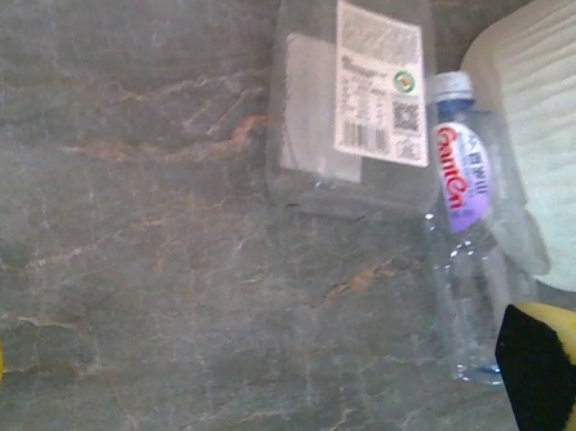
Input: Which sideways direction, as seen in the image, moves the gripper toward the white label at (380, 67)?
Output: Right.
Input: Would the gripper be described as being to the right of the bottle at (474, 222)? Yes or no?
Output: No.
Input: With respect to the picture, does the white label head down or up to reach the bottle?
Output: Down.
